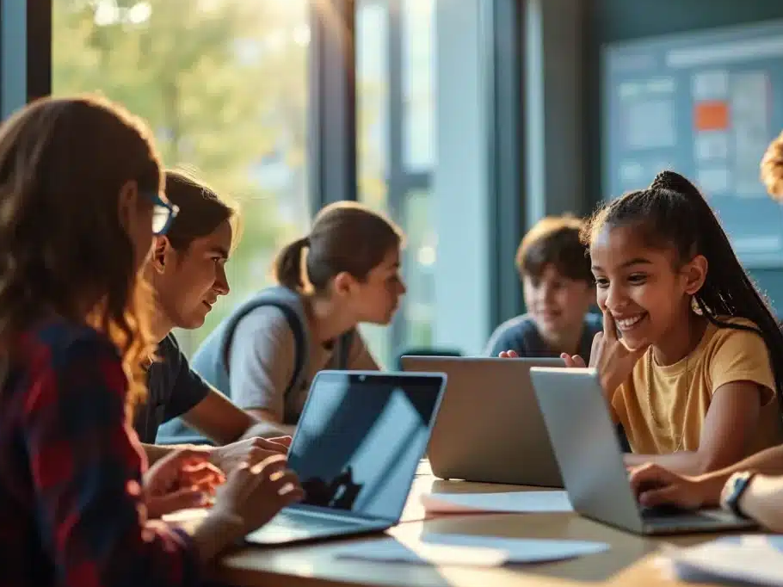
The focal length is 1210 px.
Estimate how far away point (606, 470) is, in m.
1.510
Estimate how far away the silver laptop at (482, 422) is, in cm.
192.4
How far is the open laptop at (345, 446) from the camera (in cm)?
162.2
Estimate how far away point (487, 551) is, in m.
1.380
